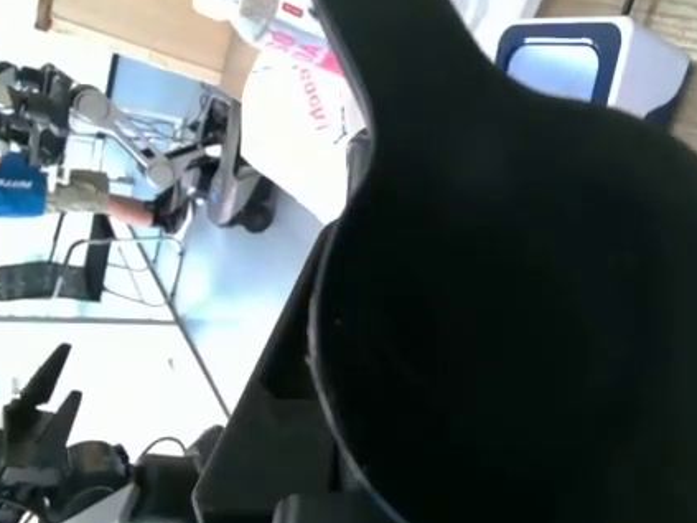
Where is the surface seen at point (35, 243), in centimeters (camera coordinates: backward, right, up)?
(-301.6, -166.6, 9.8)

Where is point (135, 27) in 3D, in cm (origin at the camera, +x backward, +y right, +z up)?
(-82.2, -31.3, 34.8)

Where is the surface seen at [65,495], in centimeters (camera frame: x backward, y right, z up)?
(-54.9, -27.6, -22.9)

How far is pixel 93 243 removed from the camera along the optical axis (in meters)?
3.046

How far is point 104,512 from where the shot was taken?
56.8cm

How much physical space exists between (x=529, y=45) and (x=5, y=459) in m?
0.561

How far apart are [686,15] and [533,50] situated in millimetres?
90

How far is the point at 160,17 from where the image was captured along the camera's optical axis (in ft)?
2.710

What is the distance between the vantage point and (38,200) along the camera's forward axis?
2.698m

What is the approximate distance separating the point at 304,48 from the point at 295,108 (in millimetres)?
93

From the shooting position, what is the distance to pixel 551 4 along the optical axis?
36.8 centimetres

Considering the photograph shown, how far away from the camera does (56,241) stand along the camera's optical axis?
3.036 metres

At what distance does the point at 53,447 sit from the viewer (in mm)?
540

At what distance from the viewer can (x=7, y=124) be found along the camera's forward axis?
187.8 centimetres

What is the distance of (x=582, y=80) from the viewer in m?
0.260

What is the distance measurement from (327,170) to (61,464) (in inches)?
15.14
